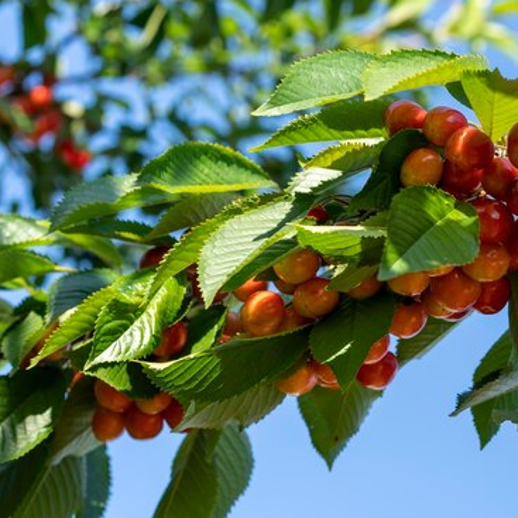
How much distance lies between the serrated leaf near x=332, y=124 and the green leaf near x=229, y=367, point to point? (Unit: millimetres) Tell me briefly.
They're about 104 mm apart.
how far away is the green leaf near x=229, y=367 from the camera in this shot
(Unit: millimetres) Tell me briefly.
668 mm, roughly.
